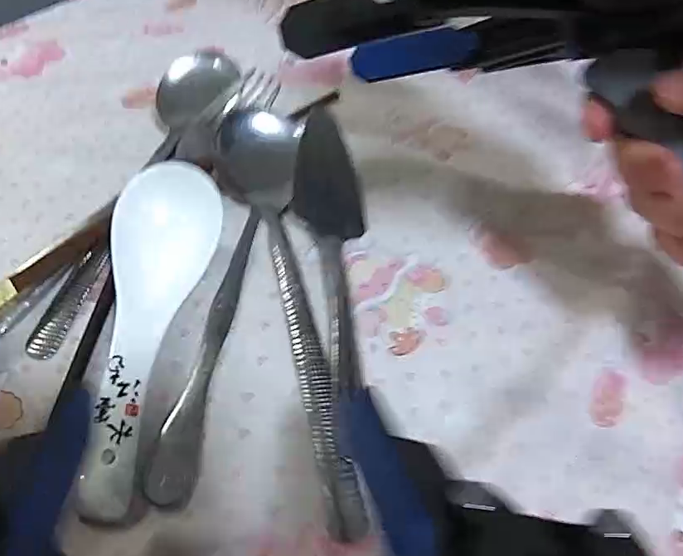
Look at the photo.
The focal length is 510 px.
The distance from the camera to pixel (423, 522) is 7.9cm.
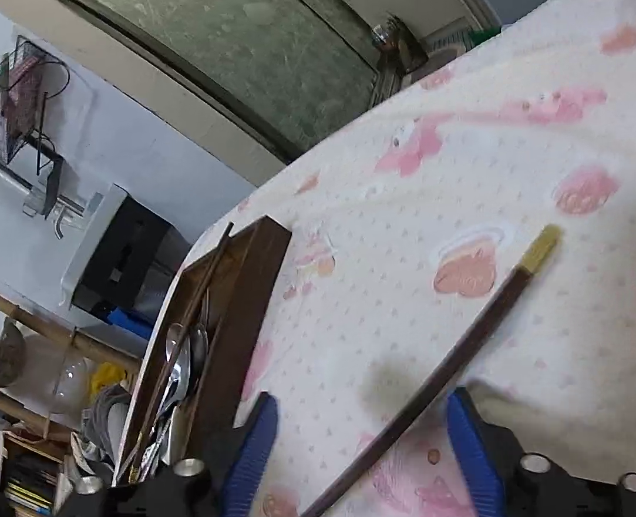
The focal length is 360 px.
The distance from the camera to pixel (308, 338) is 20.2cm.
